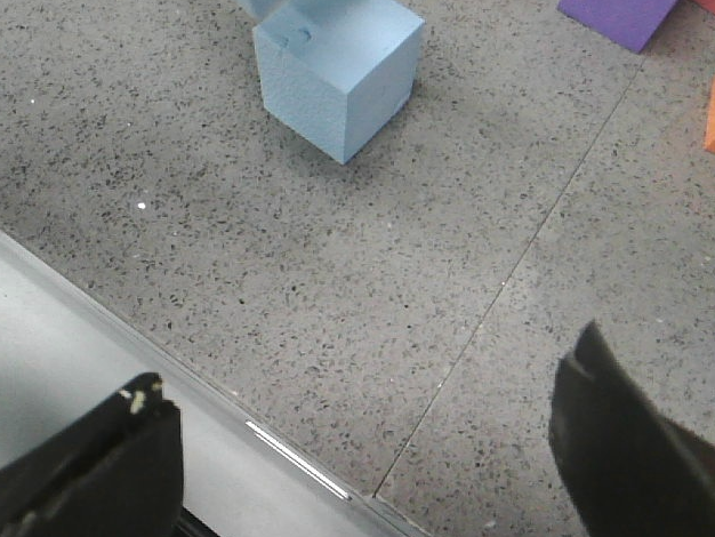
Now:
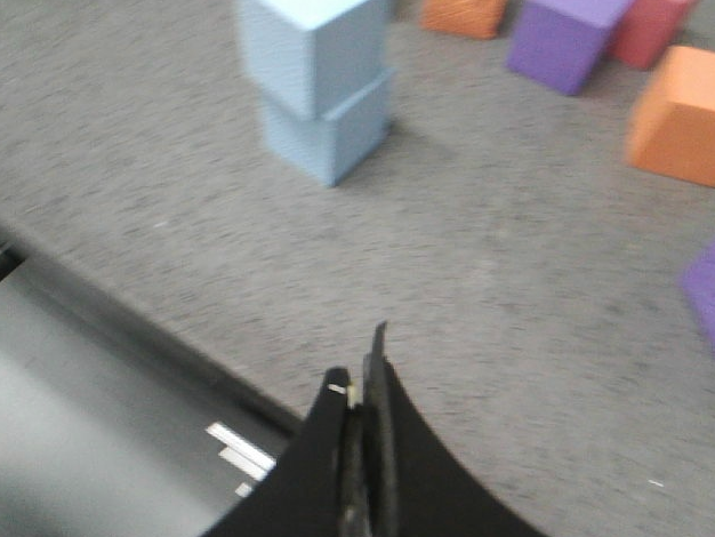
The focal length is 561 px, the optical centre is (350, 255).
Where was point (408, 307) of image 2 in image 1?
[428, 329]
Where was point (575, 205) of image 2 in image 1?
[637, 199]
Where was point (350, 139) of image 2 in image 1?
[366, 111]
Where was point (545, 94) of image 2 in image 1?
[608, 48]
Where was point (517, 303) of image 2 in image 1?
[561, 327]
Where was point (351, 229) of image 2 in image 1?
[363, 223]
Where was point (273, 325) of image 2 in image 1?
[266, 347]
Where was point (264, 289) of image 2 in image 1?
[256, 300]
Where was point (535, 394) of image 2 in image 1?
hidden
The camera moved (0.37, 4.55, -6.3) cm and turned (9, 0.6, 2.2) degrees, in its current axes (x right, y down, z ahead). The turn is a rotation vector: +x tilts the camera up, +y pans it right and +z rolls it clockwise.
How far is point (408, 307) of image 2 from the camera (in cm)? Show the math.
Match in image 1: (428, 329)
Lens distortion: small
Corrected for the turn = (428, 329) rotated by (-9, -0.6, -2.2) degrees = (429, 418)
Shift in y = 418 − 307 = 111 px
Pixels from centre = 418 − 255 = 163 px
Depth = (focal length × move down − pixels from centre × move ahead) ÷ shift = (561 × 4.55 − 163 × (-6.3)) ÷ 111 = (2552.55 − (-1026.9)) ÷ 111 = 3579.45 ÷ 111 = 32.2 cm
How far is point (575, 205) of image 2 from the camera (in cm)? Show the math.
Match in image 1: (637, 199)
Lens distortion: small
Corrected for the turn = (637, 199) rotated by (-9, -0.6, -2.2) degrees = (628, 277)
Shift in y = 277 − 205 = 72 px
Pixels from centre = 277 − 255 = 22 px
Depth = (focal length × move down − pixels from centre × move ahead) ÷ shift = (561 × 4.55 − 22 × (-6.3)) ÷ 72 = (2552.55 − (-138.6)) ÷ 72 = 2691.15 ÷ 72 = 37.4 cm
